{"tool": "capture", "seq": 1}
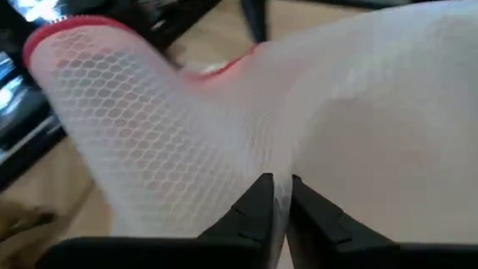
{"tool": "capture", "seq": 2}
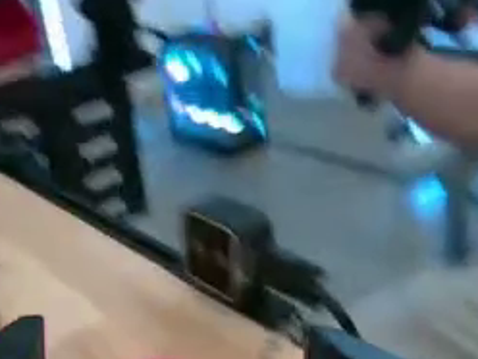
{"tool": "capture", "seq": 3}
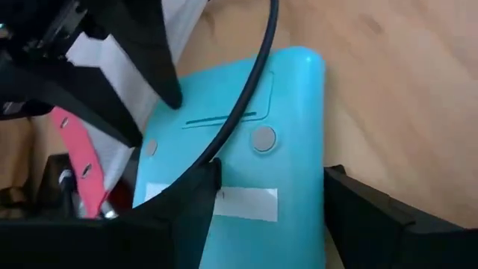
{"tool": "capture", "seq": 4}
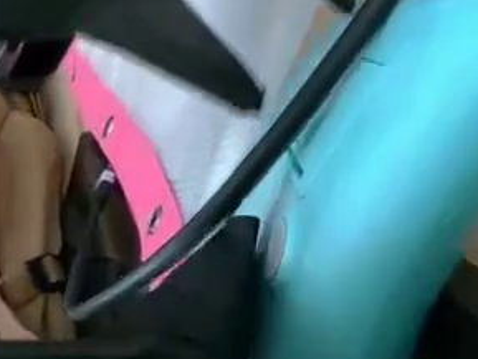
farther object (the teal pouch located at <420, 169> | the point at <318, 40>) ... the point at <318, 40>
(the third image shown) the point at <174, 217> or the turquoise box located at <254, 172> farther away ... the turquoise box located at <254, 172>
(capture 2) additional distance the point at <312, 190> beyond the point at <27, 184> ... 208 cm
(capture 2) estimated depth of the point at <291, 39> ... 356 cm
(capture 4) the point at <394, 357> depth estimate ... 8 cm
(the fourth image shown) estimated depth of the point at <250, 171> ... 10 cm
